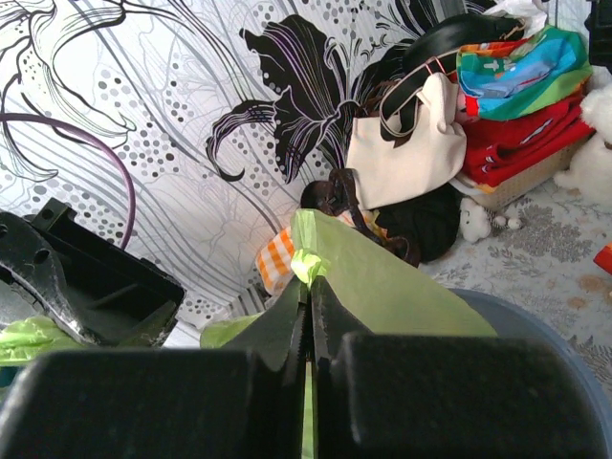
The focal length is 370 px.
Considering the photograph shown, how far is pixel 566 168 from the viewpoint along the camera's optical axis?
638 mm

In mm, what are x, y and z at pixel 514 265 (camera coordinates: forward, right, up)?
(627, 352, -52)

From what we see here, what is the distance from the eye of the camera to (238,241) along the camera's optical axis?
89.8 centimetres

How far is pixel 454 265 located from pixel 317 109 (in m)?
0.436

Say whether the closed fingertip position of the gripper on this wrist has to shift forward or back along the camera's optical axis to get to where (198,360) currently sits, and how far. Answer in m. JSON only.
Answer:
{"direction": "back", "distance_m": 0.116}

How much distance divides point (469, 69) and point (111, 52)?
2.010 feet

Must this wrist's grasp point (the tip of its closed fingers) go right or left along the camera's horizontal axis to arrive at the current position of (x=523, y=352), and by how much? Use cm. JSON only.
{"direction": "right", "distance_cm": 2.0}

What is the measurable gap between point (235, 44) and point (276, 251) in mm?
435

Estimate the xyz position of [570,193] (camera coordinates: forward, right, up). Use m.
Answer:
(0.654, 0.468, 0.073)

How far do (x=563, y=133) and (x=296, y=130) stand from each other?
1.632ft

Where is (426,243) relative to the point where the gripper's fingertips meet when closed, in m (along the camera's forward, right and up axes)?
(0.560, 0.226, 0.002)

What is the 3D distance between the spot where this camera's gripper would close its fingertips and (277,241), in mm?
748

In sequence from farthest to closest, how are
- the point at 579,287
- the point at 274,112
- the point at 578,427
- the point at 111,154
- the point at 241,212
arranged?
the point at 241,212 → the point at 274,112 → the point at 111,154 → the point at 579,287 → the point at 578,427

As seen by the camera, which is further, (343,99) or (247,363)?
(343,99)

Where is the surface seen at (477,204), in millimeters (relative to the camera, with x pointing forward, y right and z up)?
(687, 316, 57)

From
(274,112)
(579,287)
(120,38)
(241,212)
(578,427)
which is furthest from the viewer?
(241,212)

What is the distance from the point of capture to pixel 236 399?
0.106 feet

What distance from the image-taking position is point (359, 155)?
0.824 m

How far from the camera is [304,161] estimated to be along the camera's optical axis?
2.843 feet

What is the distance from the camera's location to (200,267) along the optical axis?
890mm

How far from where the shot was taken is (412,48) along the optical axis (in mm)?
748

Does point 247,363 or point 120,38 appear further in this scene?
point 120,38

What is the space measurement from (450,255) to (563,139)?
0.868 feet

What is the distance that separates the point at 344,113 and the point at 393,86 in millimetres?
129

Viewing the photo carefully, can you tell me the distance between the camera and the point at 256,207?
87.4 centimetres

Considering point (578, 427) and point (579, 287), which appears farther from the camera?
point (579, 287)

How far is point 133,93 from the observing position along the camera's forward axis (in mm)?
652
